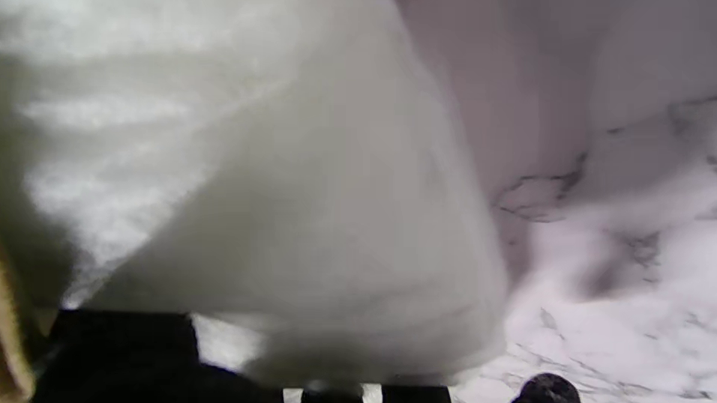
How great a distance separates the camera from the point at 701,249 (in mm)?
136

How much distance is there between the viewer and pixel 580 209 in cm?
14.1

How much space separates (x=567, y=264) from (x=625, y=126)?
0.215 ft

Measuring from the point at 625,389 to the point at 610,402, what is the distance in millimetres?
22

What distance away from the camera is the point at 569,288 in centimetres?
17.3

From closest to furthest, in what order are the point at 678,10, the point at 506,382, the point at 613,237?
the point at 678,10
the point at 613,237
the point at 506,382

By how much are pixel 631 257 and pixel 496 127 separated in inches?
2.83

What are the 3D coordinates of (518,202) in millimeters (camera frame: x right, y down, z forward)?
(56, 0, 147)

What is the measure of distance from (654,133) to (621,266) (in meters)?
0.06

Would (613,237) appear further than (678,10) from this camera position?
Yes

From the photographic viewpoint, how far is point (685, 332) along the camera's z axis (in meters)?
0.17

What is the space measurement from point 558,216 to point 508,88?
0.178 feet

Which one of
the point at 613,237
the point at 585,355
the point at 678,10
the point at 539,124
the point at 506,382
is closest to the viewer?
the point at 678,10

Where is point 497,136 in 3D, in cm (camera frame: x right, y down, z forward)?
(4.3, -2.0, 13.0)

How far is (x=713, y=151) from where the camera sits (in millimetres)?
112

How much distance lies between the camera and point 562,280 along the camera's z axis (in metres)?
0.17

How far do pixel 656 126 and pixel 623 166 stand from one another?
0.050ft

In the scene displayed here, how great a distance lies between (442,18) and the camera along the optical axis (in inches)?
4.28

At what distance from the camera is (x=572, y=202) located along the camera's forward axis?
0.14m

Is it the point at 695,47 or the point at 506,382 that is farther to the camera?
the point at 506,382

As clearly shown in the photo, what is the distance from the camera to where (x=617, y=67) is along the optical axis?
10.4cm

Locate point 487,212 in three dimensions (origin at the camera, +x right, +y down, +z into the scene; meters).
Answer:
(0.048, 0.004, 0.156)

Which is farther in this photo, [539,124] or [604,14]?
[539,124]
